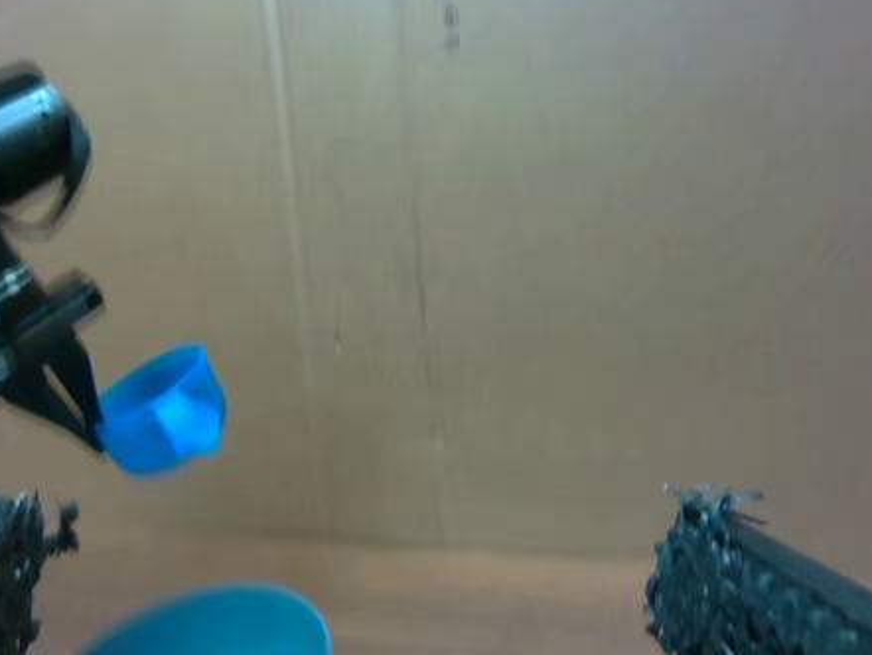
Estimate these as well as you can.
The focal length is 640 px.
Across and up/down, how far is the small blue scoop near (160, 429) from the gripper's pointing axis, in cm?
You'd move 12.0 centimetres left and 15.9 centimetres down.

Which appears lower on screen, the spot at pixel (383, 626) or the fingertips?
In the camera image, the spot at pixel (383, 626) appears lower than the fingertips.

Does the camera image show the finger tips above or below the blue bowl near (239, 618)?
In the camera image, the finger tips are above the blue bowl near (239, 618).

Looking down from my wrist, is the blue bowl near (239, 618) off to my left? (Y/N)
Y.

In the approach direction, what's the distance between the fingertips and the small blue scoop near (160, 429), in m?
It's 0.241 metres.

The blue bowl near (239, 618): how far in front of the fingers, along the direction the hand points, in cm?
Looks like 24.7 centimetres.

